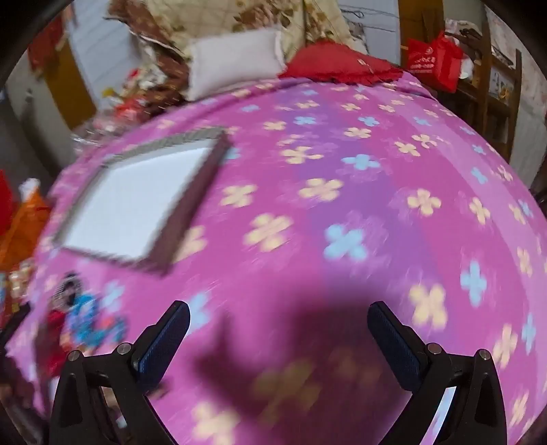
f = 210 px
Which of pixel (127, 240) and pixel (123, 166) is the camera farther from?
pixel (123, 166)
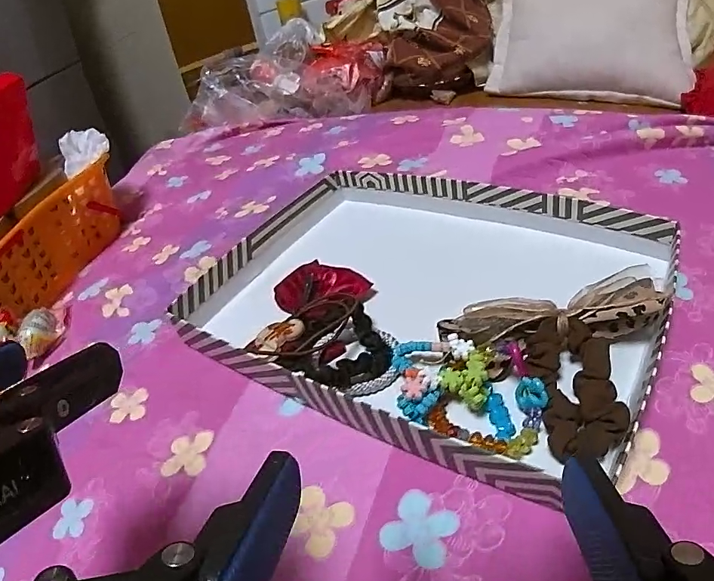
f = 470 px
Which of pixel (567, 316) and pixel (447, 276) is the camera farther from?
pixel (447, 276)
